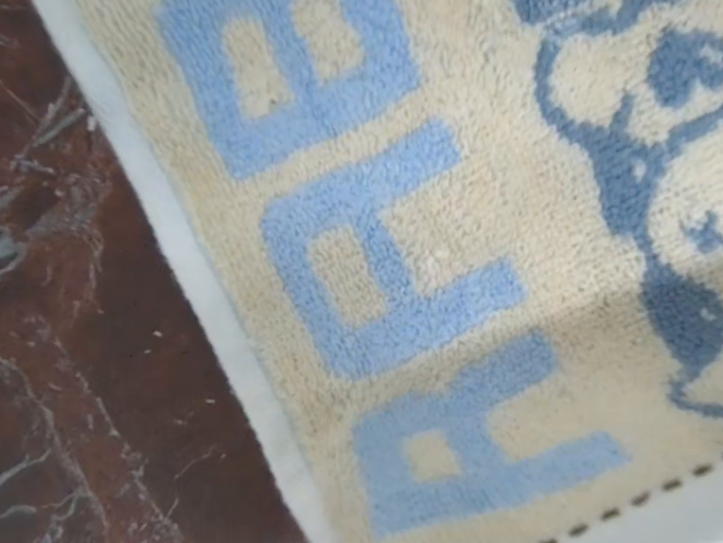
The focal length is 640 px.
What is the distance between the camera and the surface at (x=612, y=383)? In cm, please.
11.5
How far are the surface at (x=303, y=323) and the surface at (x=447, y=101) from each other? In cm, please.
4.7
i need the depth for the surface at (x=447, y=101)
In cm, please.
11.7
Judge whether the surface at (x=199, y=452) lies more than 7 cm away from the camera. True or false?
True.
More than 5 cm between the camera and the surface at (x=91, y=143)? True or false?
True.
Distance of the surface at (x=303, y=323) from the lens? In cm, please.
12.4
